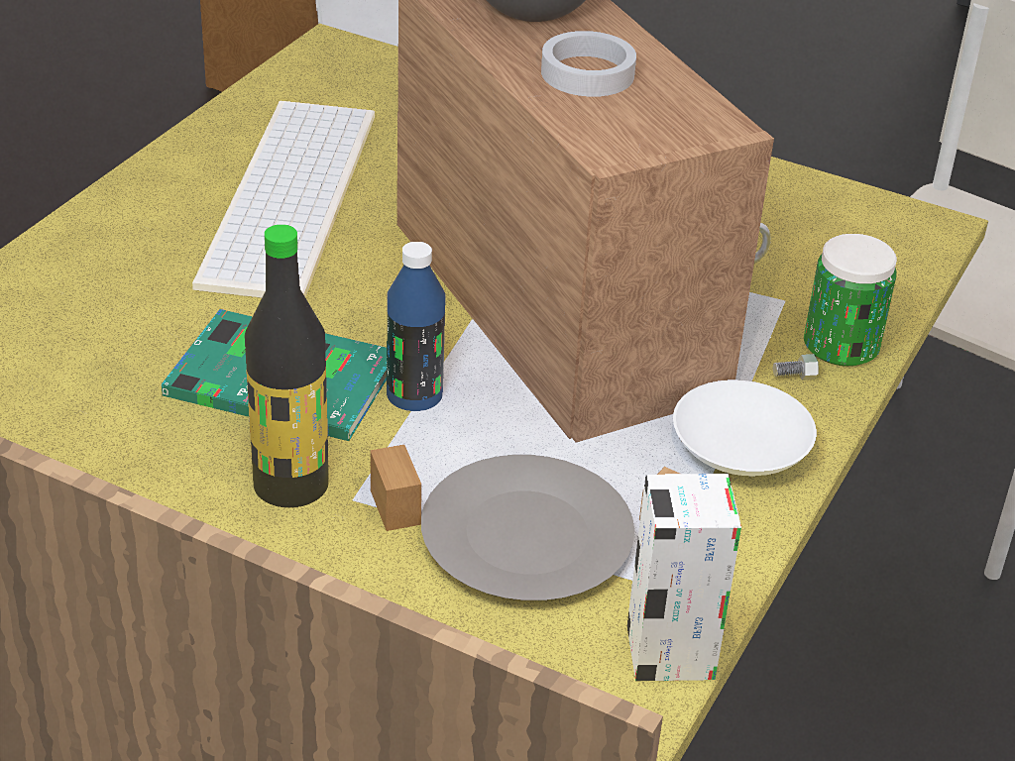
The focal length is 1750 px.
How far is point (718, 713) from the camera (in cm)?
278.4
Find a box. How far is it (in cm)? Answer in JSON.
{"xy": [682, 576], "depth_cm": 150.4}
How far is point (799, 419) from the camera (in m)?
1.85
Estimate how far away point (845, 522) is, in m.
3.15
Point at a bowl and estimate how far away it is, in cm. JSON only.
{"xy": [743, 427], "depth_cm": 187.0}
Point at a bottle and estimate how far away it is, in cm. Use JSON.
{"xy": [286, 383], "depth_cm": 164.8}
